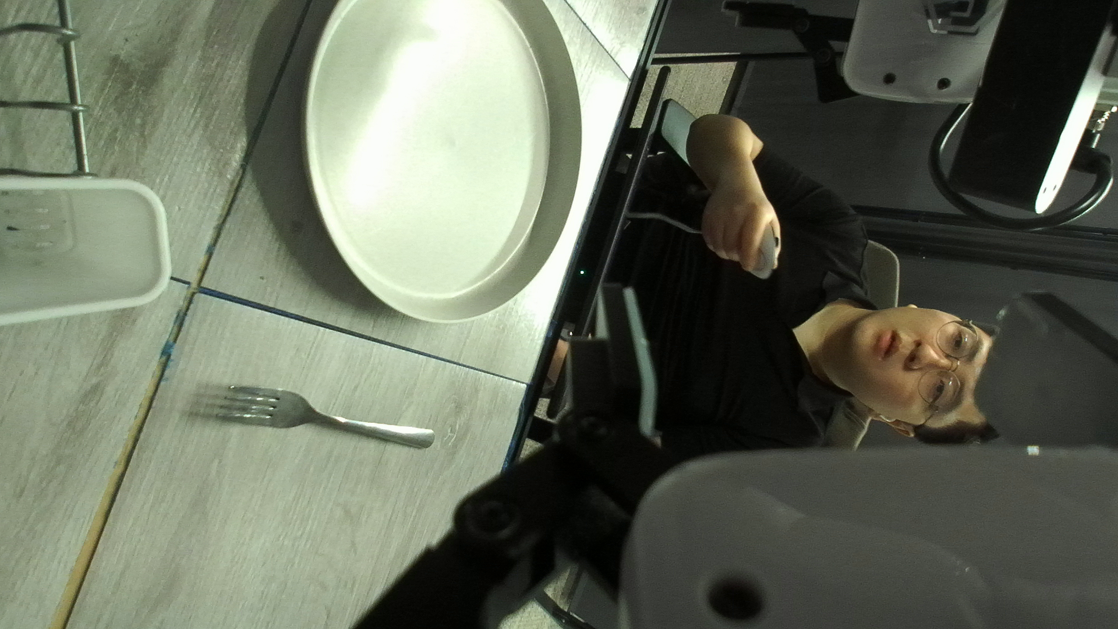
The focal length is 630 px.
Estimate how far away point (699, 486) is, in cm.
7.8
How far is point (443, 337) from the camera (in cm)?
48.8
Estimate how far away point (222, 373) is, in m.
0.358
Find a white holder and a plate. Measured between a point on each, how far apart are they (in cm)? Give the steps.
White holder: at (87, 250), depth ≈ 29.3 cm
Plate: at (431, 139), depth ≈ 43.8 cm
Offset across the image ≈ 16.2 cm
Depth offset = 43.8 - 29.3 = 14.5 cm
Distance = sqrt(offset across the image^2 + depth offset^2) = sqrt(16.2^2 + 14.5^2) = 21.7 cm
